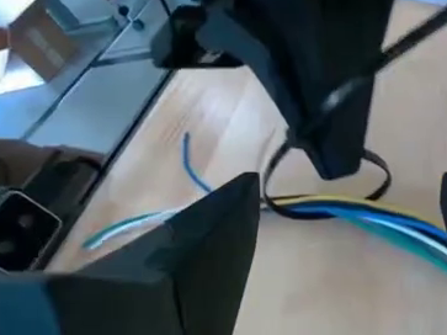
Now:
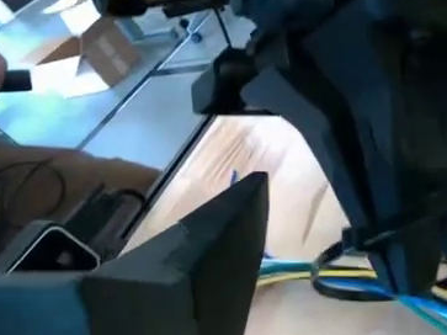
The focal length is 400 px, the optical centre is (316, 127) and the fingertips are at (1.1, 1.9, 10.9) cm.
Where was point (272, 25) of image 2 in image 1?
out of view
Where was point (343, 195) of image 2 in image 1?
[285, 110]
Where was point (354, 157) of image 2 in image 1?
[292, 82]
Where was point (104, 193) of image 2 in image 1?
[60, 160]
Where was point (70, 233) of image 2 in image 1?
[30, 197]
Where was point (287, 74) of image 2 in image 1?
[232, 13]
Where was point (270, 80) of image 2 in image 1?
[219, 21]
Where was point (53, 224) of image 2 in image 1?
[12, 189]
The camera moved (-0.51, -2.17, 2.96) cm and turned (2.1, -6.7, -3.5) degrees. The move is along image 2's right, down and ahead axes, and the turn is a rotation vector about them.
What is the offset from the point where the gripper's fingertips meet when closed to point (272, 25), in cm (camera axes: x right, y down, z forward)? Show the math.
In image 1: out of view, so can't triangulate
Estimated depth ≈ 12.2 cm
Right of the camera = (x − centre x) × depth / focal length = (272 − 316) × 12.2 / 400 = -1.3 cm
Down from the camera = (y − centre y) × depth / focal length = (25 − 127) × 12.2 / 400 = -3.1 cm
From the fingertips = (right, down, depth) − fingertips = (-1.3, -3.1, 12.2) − (1.1, 1.9, 10.9) = (-2.4, -5.0, 1.3) cm
Between the fingers? no
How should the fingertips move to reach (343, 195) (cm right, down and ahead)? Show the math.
In image 1: (285, 110)
Lens distortion: small
Corrected for the turn = (285, 110) rotated by (-2.1, 6.7, 3.5) degrees = (332, 124)
Shift in y = 124 − 195 = -71 px
Pixels from centre = 124 − 127 = -3 px
Depth = (focal length × move down − pixels from centre × move ahead) / shift = (400 × (-2.17) − (-3) × 2.96) / (-71) = (-868 − (-8.88)) / (-71) = -859.12 / (-71) = 12.1 cm
Right of the camera = (x − centre x) × depth / focal length = (343 − 316) × 12.1 / 400 = 0.8 cm
Down from the camera = (y − centre y) × depth / focal length = (195 − 127) × 12.1 / 400 = 2.1 cm
From the fingertips = (right, down, depth) − fingertips = (0.8, 2.1, 12.1) − (1.1, 1.9, 10.9) = (-0.3, 0.2, 1.2) cm
Between the fingers? maybe
